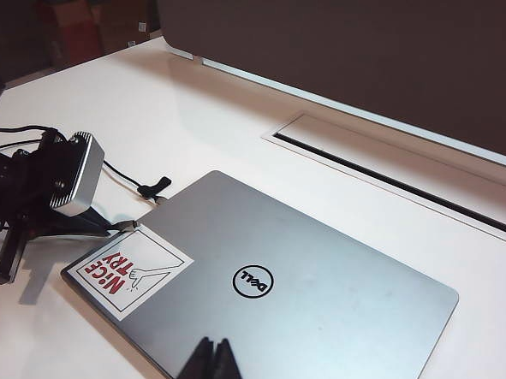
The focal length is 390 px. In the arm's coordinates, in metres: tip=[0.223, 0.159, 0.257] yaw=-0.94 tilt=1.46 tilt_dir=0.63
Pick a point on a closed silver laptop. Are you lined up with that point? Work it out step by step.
Closed silver laptop: pixel (265, 291)
Spot straight below the gripper: below the picture
Offset right in the picture ≈ 0.022 m
Offset up in the picture ≈ 0.192 m
Picture right, in the arm's axes = (cos(yaw), sin(yaw)) = (cos(-0.94), sin(-0.94)) = (0.590, -0.808)
Picture up, in the arm's axes = (-sin(yaw), cos(yaw)) = (0.808, 0.590)
Move = offset right · picture right + offset up · picture up = 0.022 · (0.590, -0.808) + 0.192 · (0.808, 0.590) = (0.168, 0.096) m
New position = tip + move = (0.223, 0.159) + (0.168, 0.096) = (0.391, 0.255) m
Distance to move = √(0.168² + 0.096²) = 0.193 m
Lined up (within 0.02 m)? 0.193 ≥ 0.02, so no
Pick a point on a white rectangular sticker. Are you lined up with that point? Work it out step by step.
White rectangular sticker: pixel (130, 270)
Spot straight below the gripper: below the picture
Offset right in the picture ≈ -0.115 m
Offset up in the picture ≈ 0.215 m
Picture right, in the arm's axes = (cos(yaw), sin(yaw)) = (cos(-0.94), sin(-0.94)) = (0.590, -0.808)
Picture up, in the arm's axes = (-sin(yaw), cos(yaw)) = (0.808, 0.590)
Move = offset right · picture right + offset up · picture up = -0.115 · (0.590, -0.808) + 0.215 · (0.808, 0.590) = (0.106, 0.220) m
New position = tip + move = (0.223, 0.159) + (0.106, 0.220) = (0.329, 0.379) m
Distance to move = √(0.106² + 0.220²) = 0.244 m
Lined up (within 0.02 m)? 0.244 ≥ 0.02, so no
